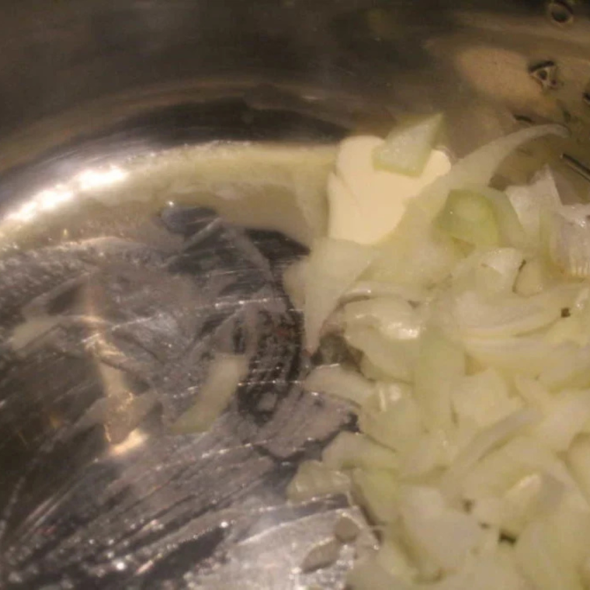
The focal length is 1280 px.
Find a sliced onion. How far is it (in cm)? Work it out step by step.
Position in the image: (480, 165)
Edges: (418, 204), (558, 125)
Apparent size = sqrt((558 - 418)^2 + (204 - 125)^2) = 161 px
True size ≈ 3.9 cm
Distance = focal length * true size / apparent size = 1280 * 3.9 / 161 = 31.0 cm
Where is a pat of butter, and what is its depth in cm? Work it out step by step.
Position in the image: (373, 191)
Edges: (329, 219), (439, 150)
Apparent size = sqrt((439 - 329)^2 + (219 - 150)^2) = 130 px
True size ≈ 3.2 cm
Distance = focal length * true size / apparent size = 1280 * 3.2 / 130 = 31.5 cm
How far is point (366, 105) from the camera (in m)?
0.338
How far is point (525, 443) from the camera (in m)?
0.260
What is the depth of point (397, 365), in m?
0.280
